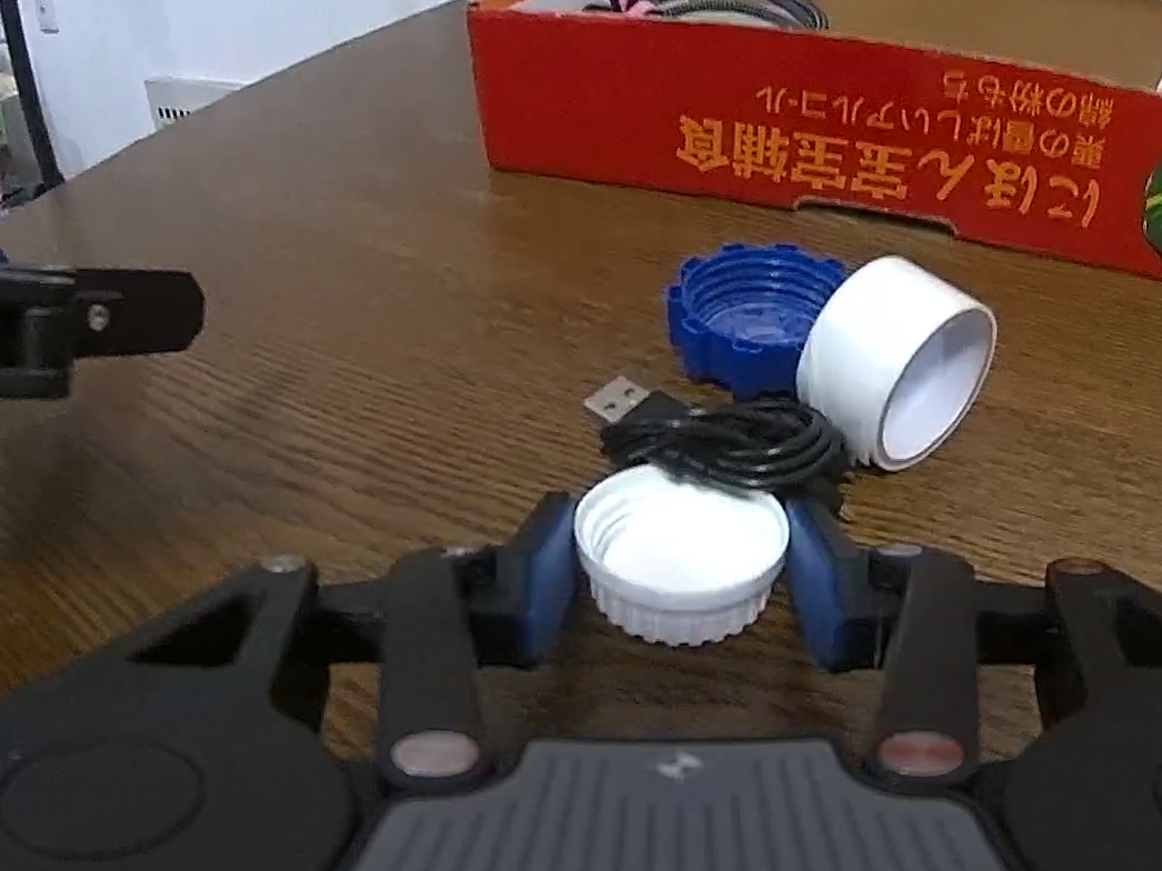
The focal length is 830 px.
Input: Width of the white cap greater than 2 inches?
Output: no
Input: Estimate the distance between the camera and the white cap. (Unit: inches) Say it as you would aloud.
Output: five inches
